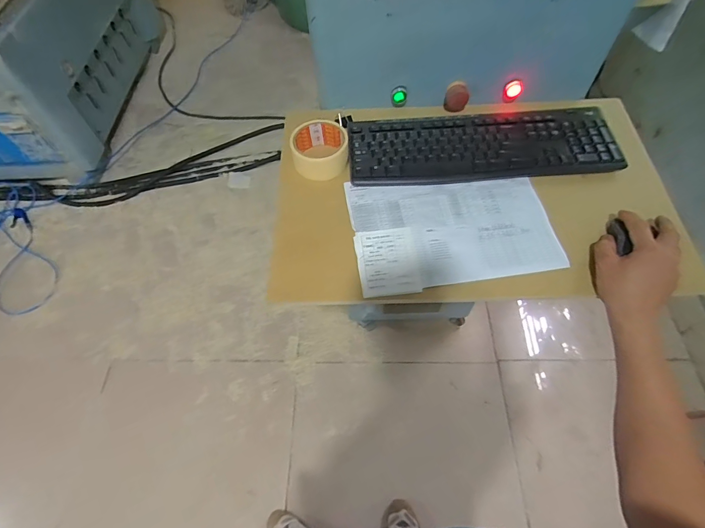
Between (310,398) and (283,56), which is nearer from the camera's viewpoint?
(310,398)

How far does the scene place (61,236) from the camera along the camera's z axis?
6.450 ft

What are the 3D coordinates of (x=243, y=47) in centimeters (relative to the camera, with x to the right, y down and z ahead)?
(-71.3, -141.1, 253.7)

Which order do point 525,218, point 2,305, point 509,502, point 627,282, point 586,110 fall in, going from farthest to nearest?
point 2,305 > point 509,502 > point 586,110 > point 525,218 > point 627,282

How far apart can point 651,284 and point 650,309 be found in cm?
3.1

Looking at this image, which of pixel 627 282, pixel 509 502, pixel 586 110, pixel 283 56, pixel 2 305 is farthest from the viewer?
pixel 283 56

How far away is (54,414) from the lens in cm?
147.2

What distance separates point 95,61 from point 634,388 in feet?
8.980

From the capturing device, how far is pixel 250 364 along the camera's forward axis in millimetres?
1576

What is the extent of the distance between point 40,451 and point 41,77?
161.2 centimetres

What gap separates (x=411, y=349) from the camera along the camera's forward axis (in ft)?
5.761

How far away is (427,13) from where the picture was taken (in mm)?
591

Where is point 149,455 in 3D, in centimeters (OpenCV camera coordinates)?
(-76.0, 71.6, 140.0)

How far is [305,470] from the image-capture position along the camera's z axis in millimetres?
1351

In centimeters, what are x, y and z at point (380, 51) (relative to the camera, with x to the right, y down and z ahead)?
(4.5, -34.2, 63.4)

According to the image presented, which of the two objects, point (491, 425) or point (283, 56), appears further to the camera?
point (283, 56)

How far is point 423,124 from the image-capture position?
2.175 ft

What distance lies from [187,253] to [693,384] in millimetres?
2149

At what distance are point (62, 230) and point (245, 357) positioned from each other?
127.0cm

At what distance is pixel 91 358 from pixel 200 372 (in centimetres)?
48.1

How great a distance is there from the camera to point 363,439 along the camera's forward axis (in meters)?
1.350

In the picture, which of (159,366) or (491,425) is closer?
(491,425)

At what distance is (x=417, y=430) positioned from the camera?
1370 mm
